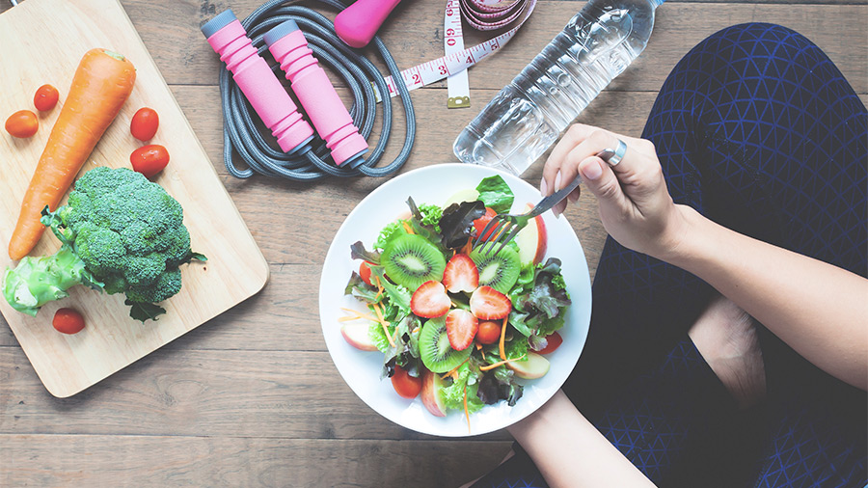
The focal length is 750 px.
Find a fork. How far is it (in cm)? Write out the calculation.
Location: (518, 222)
Edges: (474, 247), (614, 153)
Size in the image = √((614 − 474)² + (247 − 153)²) = 169 px
Actual size ≈ 12.7 cm
Depth = focal length × actual size ÷ size in the image = 750 × 12.7 ÷ 169 = 56.4 cm
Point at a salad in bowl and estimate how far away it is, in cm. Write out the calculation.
Location: (453, 302)
Edges: (347, 219), (559, 385)
Size in the image = √((559 − 347)² + (385 − 219)²) = 269 px
Actual size ≈ 21.3 cm
Depth = focal length × actual size ÷ size in the image = 750 × 21.3 ÷ 269 = 59.4 cm
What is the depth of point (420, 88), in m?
0.709
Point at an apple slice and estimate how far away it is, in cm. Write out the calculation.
Location: (532, 240)
Edges: (529, 261), (532, 205)
Size in the image = √((532 − 529)² + (261 − 205)²) = 56 px
Actual size ≈ 4.4 cm
Depth = focal length × actual size ÷ size in the image = 750 × 4.4 ÷ 56 = 58.9 cm
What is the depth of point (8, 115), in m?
0.670
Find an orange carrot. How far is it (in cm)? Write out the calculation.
Location: (72, 138)
Edges: (13, 257), (117, 55)
Size in the image = √((117 − 13)² + (257 − 55)²) = 227 px
Actual size ≈ 19.7 cm
Depth = focal length × actual size ÷ size in the image = 750 × 19.7 ÷ 227 = 65.1 cm
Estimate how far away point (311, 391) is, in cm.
71.5
